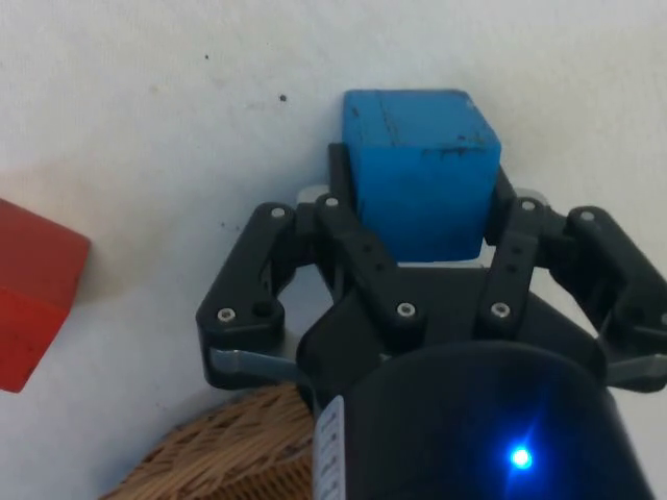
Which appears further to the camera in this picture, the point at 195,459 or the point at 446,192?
the point at 195,459

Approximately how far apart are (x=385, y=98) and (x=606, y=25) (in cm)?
9.2

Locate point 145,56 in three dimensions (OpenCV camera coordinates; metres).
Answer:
(-0.068, -0.074, 0.230)

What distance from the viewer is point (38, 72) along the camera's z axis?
0.227m

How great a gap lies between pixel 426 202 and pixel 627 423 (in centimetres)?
27.6

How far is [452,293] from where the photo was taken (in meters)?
0.153

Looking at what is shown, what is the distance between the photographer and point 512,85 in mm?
258

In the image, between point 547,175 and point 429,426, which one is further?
point 547,175

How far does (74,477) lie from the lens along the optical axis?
353 millimetres

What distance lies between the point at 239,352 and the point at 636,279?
0.334 ft

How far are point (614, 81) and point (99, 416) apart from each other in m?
0.290

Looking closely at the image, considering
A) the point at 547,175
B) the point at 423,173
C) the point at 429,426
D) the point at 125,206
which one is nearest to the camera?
the point at 429,426

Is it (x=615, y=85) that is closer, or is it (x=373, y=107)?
(x=373, y=107)

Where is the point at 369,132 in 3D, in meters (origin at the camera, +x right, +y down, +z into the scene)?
(0.011, -0.043, 0.213)

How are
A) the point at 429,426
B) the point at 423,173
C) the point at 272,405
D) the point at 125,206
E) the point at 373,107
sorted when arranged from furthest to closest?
the point at 272,405
the point at 125,206
the point at 373,107
the point at 423,173
the point at 429,426

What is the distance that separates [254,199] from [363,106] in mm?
63

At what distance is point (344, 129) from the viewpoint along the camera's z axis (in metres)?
0.251

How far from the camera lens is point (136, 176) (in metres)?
0.256

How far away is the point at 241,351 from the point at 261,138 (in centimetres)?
12.4

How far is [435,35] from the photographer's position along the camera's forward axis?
242mm

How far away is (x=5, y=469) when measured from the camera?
340mm

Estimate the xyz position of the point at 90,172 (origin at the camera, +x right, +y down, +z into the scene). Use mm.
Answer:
(-97, -35, 252)

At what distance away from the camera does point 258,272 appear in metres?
0.169
